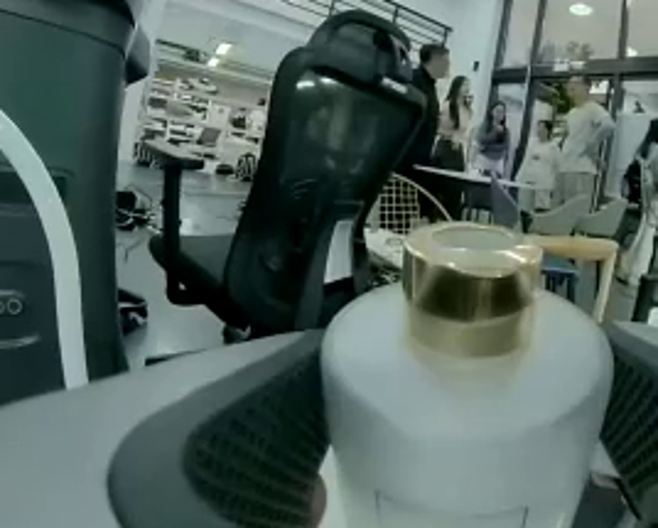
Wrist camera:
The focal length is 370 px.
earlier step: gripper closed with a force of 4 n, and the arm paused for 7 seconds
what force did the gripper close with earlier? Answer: it closed with a force of 4 n.
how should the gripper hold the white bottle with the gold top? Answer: gently, around its body, keeping it upright
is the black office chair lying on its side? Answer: no, it's upright
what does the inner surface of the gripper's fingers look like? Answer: it's dark with a fine grid-like texture.
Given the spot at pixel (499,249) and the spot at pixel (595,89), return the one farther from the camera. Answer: spot at pixel (595,89)
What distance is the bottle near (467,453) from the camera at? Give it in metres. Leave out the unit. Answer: 0.08
